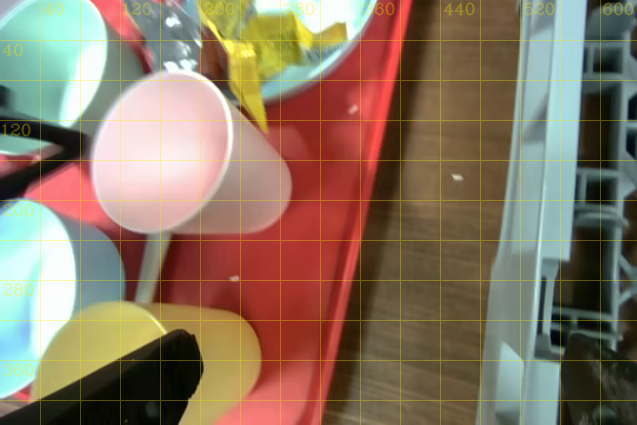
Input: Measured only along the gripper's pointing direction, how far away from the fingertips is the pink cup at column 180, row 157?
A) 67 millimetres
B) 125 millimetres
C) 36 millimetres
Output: B) 125 millimetres
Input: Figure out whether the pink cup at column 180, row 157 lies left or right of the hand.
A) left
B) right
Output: A) left
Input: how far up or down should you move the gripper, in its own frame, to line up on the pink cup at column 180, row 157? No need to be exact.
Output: Up: 11 millimetres.
